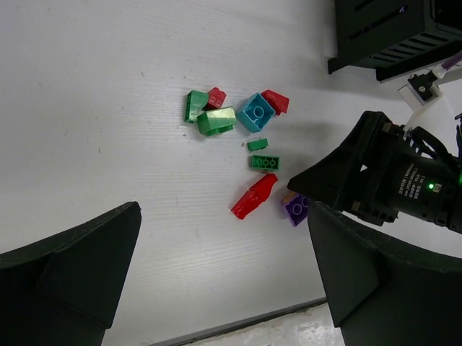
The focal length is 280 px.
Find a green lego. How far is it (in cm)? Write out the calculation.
Location: (215, 122)
Endpoints: (198, 126), (235, 117)
Apparent span = √((235 - 198)² + (126 - 117)²) = 38 px
Real span ≈ 4.1 cm
Depth = focal length · real span / apparent span = 280 · 4.1 / 38 = 30.2 cm
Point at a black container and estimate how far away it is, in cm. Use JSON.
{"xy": [395, 37], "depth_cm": 30.2}
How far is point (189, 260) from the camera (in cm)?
30.4
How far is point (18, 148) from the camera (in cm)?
23.9
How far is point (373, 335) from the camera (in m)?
0.082
